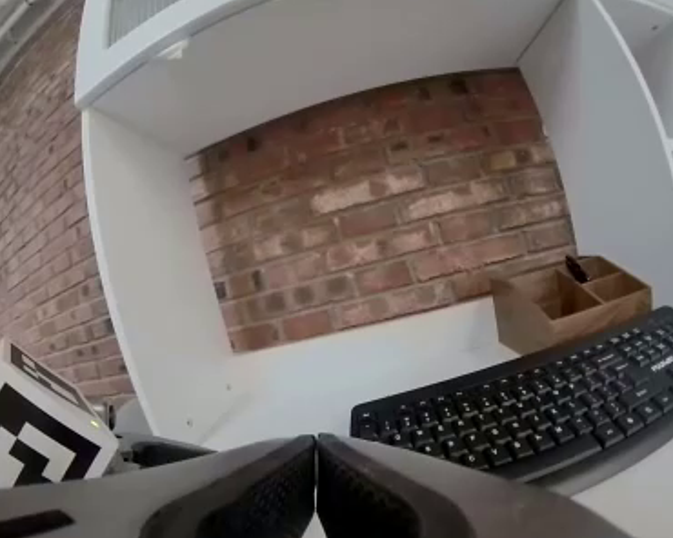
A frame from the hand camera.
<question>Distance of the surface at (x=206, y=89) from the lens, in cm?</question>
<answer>35.3 cm</answer>
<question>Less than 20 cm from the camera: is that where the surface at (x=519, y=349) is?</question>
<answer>No</answer>
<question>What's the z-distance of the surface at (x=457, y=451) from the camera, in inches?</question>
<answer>7.2 in</answer>
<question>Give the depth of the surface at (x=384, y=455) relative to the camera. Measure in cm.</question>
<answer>8.1 cm</answer>
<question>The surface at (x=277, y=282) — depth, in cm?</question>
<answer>56.8 cm</answer>
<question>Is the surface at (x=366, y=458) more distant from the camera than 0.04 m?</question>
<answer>Yes</answer>
